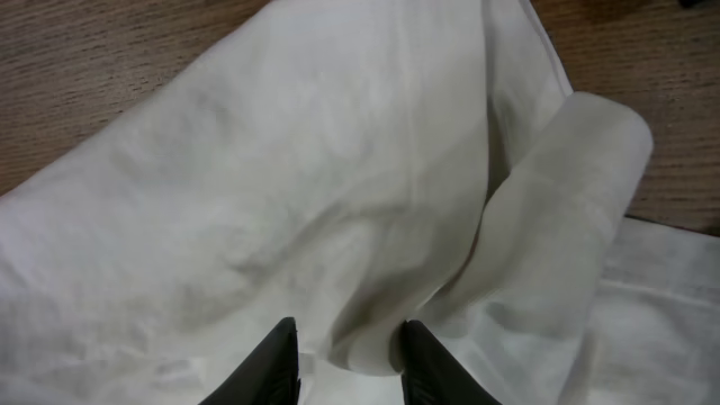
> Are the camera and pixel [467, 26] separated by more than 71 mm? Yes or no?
Yes
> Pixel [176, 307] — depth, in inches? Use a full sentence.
Pixel [176, 307] is at a depth of 6 in.
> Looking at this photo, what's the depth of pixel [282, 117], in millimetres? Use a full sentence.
Seen from the camera, pixel [282, 117] lies at a depth of 136 mm.
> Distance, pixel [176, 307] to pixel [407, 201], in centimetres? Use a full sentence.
The estimated distance from pixel [407, 201] to pixel [176, 307] is 12 cm.
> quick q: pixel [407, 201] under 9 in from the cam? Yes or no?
Yes
